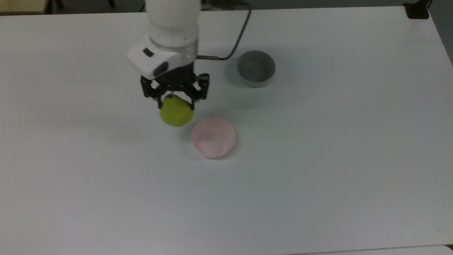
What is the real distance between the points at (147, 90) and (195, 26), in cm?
20.2
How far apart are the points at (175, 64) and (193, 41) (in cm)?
5.1
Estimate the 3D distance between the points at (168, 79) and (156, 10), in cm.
15.7
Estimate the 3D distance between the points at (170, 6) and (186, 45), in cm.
8.4
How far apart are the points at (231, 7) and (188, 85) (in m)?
0.180
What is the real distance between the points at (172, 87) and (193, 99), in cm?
5.7
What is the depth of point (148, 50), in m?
0.538
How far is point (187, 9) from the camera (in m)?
0.473
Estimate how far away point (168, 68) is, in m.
0.554
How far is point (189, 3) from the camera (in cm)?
46.8
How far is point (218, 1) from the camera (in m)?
0.550
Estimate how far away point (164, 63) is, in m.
0.535
